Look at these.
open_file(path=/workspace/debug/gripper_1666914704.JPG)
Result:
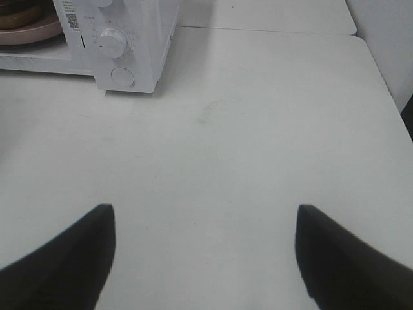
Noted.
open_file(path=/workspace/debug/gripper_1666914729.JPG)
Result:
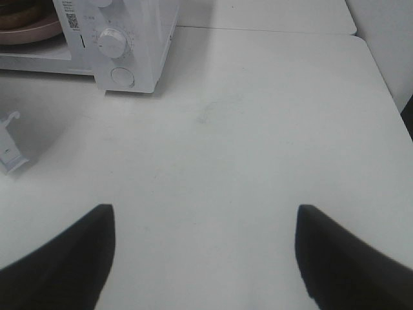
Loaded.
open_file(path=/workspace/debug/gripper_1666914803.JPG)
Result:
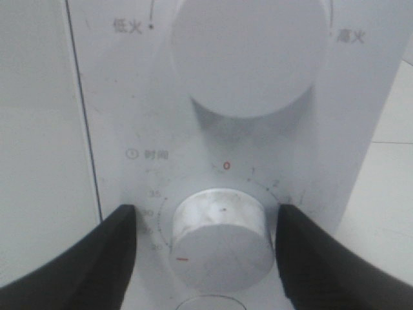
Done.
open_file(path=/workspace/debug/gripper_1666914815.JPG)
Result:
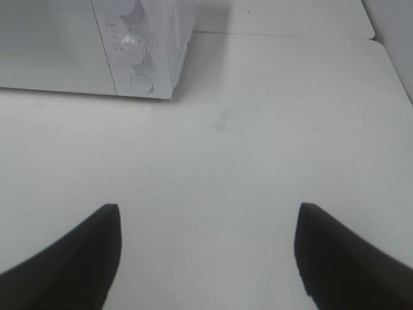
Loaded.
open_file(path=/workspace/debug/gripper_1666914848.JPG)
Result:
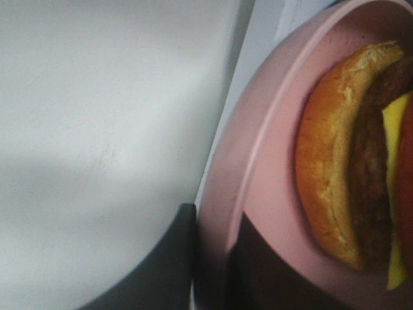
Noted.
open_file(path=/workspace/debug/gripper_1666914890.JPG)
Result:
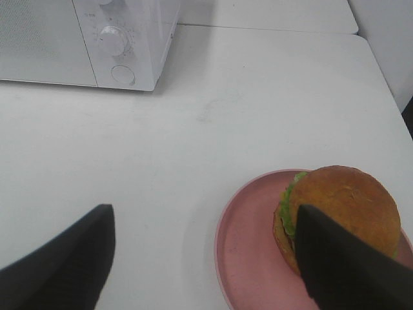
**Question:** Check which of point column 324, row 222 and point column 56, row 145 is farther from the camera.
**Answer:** point column 56, row 145

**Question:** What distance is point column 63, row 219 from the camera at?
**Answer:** about 0.382m

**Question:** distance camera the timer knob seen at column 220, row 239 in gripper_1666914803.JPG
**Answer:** about 0.106m

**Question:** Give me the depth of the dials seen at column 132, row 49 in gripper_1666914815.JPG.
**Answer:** about 0.451m

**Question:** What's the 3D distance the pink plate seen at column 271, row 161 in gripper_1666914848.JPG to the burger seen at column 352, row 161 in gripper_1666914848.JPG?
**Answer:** about 0.032m

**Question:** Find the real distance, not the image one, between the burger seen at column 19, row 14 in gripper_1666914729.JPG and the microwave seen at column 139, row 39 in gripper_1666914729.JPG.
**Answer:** about 0.260m

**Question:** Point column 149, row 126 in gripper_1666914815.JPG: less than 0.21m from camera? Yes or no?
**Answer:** no

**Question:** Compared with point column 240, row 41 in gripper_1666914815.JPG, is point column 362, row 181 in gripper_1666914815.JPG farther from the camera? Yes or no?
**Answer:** no

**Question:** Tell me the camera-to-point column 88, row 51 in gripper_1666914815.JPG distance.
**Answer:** about 0.486m

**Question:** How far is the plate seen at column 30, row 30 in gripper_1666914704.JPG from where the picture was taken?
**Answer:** about 0.510m

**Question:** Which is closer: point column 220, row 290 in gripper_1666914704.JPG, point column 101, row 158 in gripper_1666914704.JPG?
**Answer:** point column 220, row 290 in gripper_1666914704.JPG

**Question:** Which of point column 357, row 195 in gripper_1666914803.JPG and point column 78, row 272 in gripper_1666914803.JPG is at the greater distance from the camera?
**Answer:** point column 357, row 195 in gripper_1666914803.JPG

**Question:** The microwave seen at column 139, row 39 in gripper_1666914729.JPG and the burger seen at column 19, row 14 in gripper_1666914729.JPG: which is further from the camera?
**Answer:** the burger

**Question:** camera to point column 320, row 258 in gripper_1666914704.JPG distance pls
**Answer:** about 0.101m

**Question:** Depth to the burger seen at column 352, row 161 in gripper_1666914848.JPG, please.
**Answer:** about 0.133m

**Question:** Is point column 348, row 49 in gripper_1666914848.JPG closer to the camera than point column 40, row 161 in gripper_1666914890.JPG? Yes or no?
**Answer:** yes

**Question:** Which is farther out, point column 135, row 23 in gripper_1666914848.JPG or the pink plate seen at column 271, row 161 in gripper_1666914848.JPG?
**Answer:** point column 135, row 23 in gripper_1666914848.JPG

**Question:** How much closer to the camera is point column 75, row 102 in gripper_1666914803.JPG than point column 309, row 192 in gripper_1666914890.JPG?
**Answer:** 0.172m

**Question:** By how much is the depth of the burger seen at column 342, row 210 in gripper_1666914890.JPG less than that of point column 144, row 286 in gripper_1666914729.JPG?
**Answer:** 0.088m

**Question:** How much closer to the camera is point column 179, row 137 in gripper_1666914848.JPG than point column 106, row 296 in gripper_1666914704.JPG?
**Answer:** 0.127m

